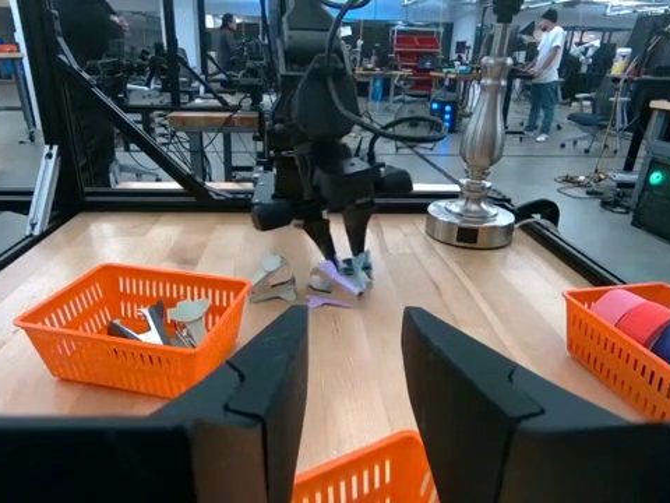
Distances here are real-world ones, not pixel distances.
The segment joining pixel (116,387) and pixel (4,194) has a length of 1.8 feet.
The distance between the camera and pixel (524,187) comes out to 12.4 feet.
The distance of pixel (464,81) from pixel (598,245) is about 6.5 feet.
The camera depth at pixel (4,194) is 2.3 feet.
